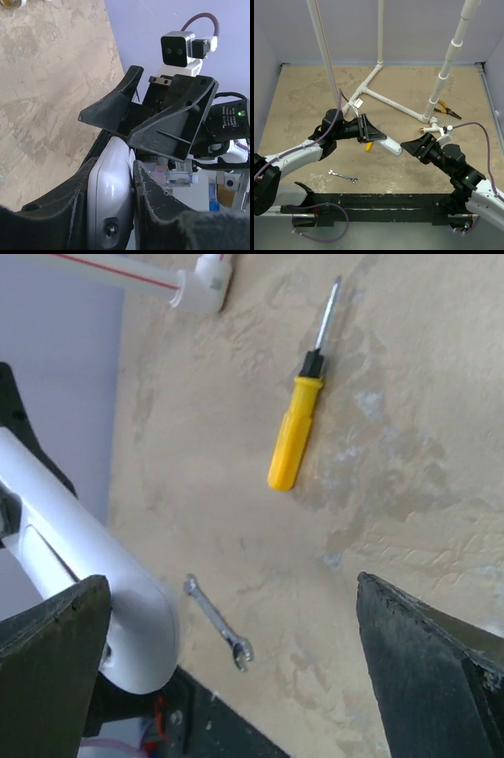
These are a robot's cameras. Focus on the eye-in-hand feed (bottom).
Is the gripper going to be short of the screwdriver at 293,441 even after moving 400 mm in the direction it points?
Nope.
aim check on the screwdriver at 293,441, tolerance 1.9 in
Nope.
